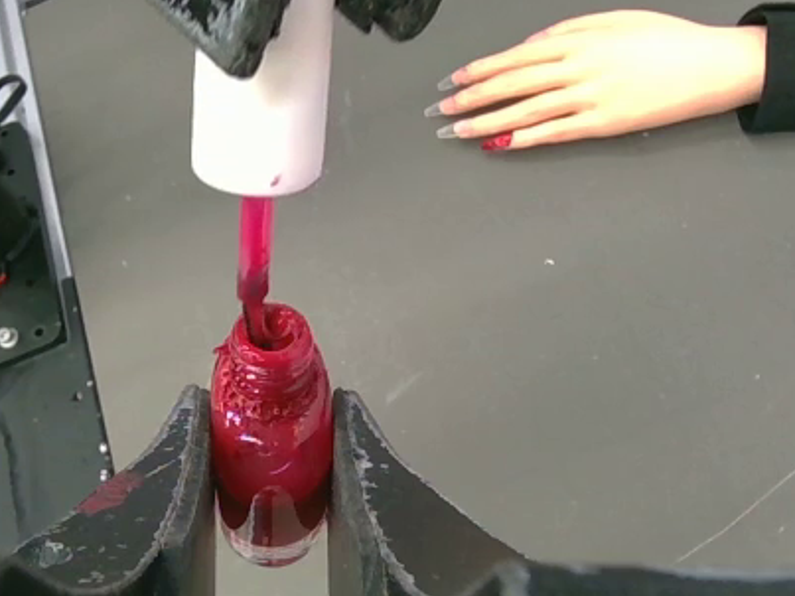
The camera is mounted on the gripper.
open gripper how much for the bottle at (269,389) (mm)? 19 millimetres
What's the range from the camera to the bottle at (269,389) (mm)? 114 millimetres
